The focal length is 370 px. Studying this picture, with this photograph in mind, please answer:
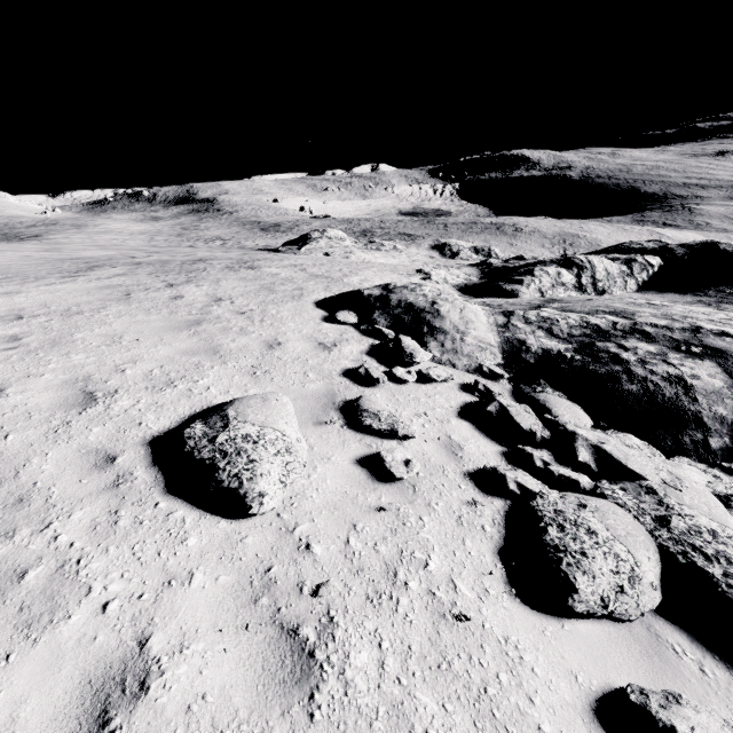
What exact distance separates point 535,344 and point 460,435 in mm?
4551

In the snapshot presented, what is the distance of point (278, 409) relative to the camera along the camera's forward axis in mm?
4809

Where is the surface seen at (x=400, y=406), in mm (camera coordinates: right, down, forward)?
(565, 661, 6129)

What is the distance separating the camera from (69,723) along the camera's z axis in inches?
81.0

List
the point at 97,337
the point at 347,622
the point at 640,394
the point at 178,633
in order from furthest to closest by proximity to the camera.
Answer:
the point at 640,394 → the point at 97,337 → the point at 347,622 → the point at 178,633

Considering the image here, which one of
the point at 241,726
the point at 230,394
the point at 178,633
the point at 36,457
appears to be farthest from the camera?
the point at 230,394

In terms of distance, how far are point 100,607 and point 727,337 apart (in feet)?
40.2

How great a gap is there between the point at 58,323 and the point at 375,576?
25.0 feet

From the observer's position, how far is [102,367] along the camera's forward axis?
5.59 metres

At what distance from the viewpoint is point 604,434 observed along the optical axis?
562 cm

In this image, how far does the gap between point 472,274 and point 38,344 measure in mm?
25690

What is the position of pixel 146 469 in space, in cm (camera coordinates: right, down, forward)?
(-232, 108, 385)

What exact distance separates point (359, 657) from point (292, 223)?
3340 inches

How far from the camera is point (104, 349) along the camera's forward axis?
6172 mm

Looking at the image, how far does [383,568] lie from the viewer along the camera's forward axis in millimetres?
3307

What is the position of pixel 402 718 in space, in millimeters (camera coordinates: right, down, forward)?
(232, 2267, 2359)

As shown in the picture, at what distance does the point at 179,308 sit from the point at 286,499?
271 inches

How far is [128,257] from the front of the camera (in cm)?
1827

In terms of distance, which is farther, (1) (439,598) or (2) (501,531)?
(2) (501,531)

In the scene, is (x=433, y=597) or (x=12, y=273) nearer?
(x=433, y=597)

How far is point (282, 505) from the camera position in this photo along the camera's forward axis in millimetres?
3721

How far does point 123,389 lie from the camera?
5.09m

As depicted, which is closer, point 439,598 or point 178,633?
point 178,633
